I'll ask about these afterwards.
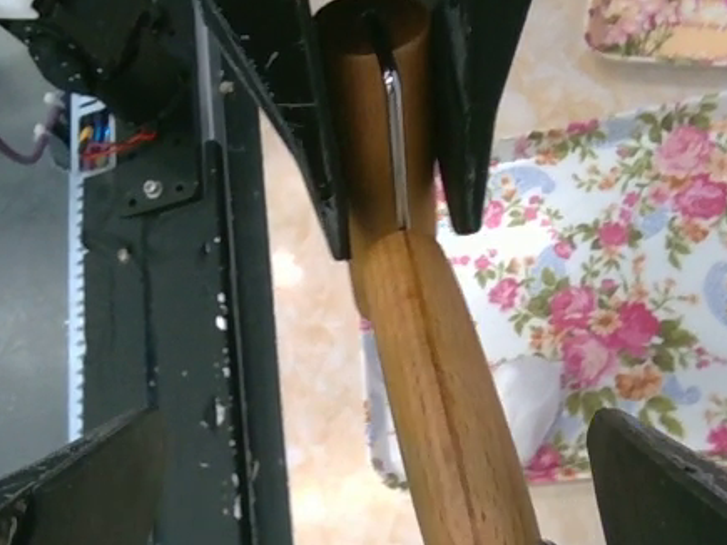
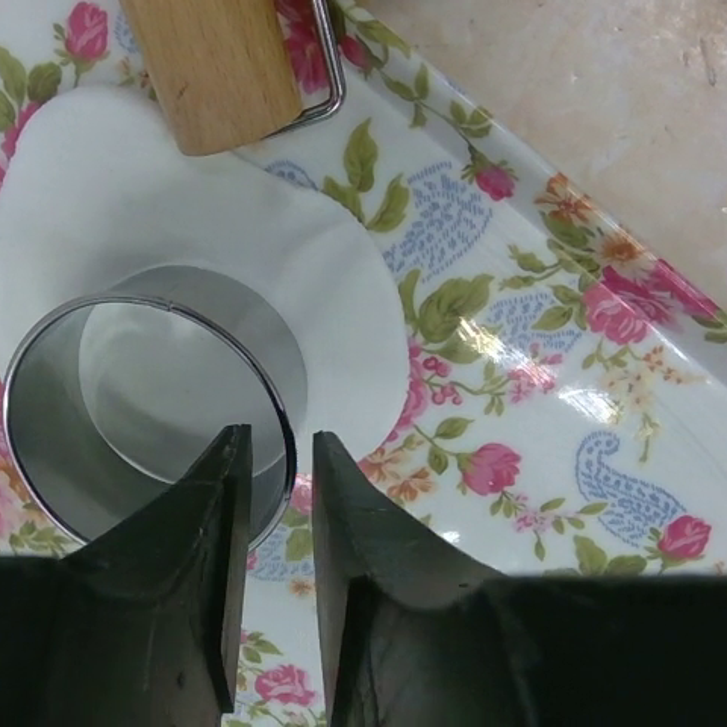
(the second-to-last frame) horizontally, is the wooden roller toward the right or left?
right
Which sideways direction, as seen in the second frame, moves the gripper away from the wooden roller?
right
